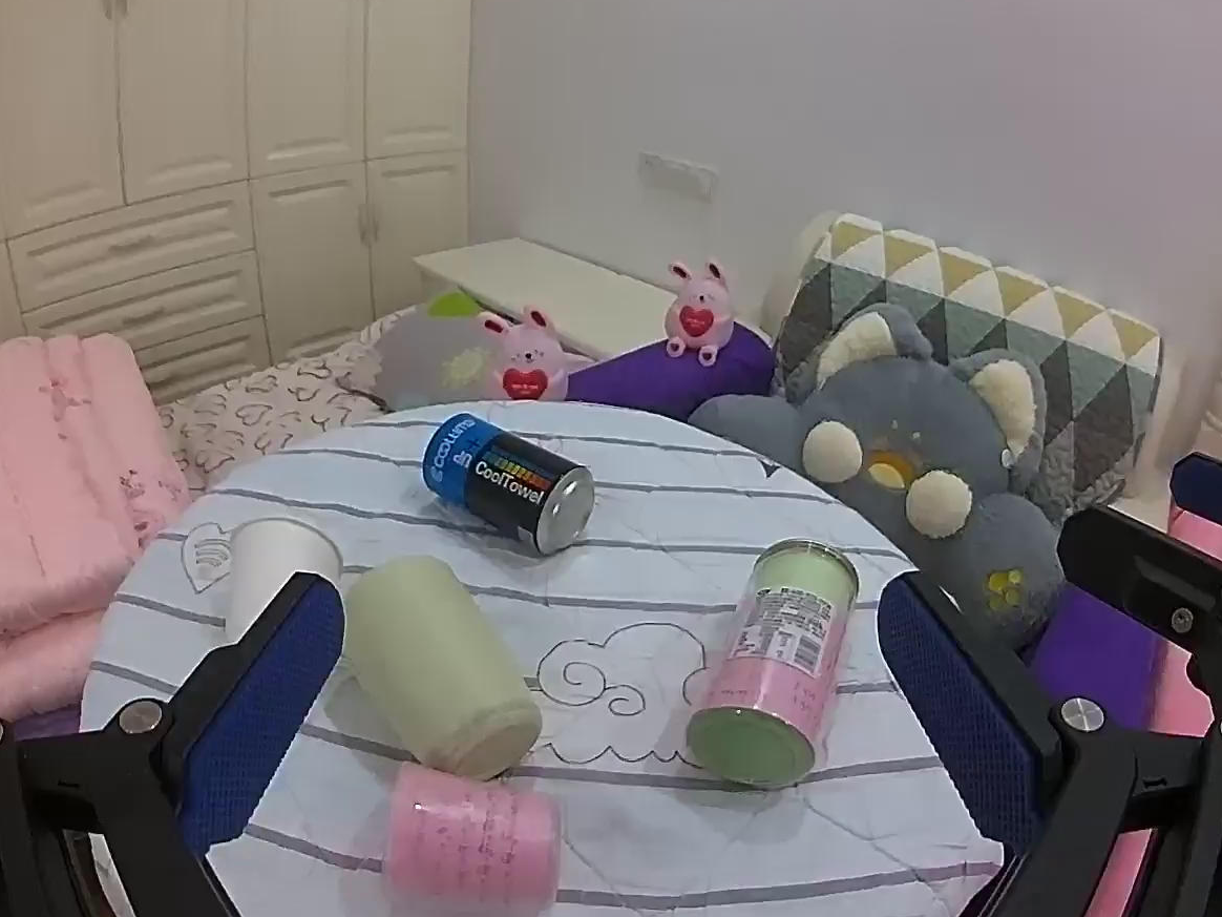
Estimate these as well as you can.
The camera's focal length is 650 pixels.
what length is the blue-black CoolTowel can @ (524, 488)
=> 12.4 cm
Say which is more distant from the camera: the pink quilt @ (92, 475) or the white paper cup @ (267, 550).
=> the pink quilt
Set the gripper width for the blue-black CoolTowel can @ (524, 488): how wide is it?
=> 6.1 cm
